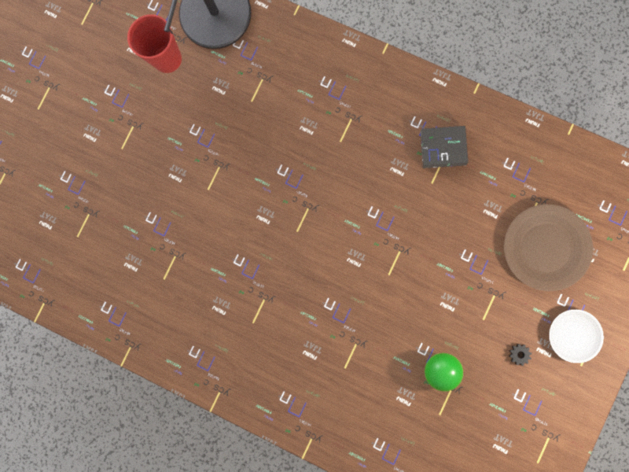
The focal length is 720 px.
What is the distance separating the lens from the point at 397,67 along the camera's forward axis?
4.489 ft

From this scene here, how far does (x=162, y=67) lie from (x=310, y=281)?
46.4 cm

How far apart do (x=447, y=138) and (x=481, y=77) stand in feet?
3.12

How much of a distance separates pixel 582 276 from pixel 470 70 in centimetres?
107.0

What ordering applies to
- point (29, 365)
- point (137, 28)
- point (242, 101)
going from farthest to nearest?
1. point (29, 365)
2. point (242, 101)
3. point (137, 28)

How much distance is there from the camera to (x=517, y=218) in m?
1.30

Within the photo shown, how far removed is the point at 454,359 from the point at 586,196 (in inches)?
15.27

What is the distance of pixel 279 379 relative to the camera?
1.32 m

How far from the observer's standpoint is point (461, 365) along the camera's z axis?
1.26 meters

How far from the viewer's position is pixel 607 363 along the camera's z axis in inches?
50.53

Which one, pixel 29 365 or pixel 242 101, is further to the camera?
pixel 29 365

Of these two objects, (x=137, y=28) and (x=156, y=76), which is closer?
(x=137, y=28)

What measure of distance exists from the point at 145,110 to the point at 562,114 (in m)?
1.31

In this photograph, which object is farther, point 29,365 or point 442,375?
point 29,365

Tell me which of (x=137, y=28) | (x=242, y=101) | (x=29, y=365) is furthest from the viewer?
(x=29, y=365)

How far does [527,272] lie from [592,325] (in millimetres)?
144

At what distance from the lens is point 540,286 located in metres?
1.29

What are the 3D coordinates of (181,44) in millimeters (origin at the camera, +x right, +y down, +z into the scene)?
(-260, -373, 1404)

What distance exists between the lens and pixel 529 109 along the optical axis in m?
1.34

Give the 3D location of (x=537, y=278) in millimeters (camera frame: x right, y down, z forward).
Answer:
(401, 76, 1297)

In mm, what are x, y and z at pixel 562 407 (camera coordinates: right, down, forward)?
(441, 305, 1281)

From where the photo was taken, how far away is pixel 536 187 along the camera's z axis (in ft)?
4.35

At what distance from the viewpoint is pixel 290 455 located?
2.10 meters
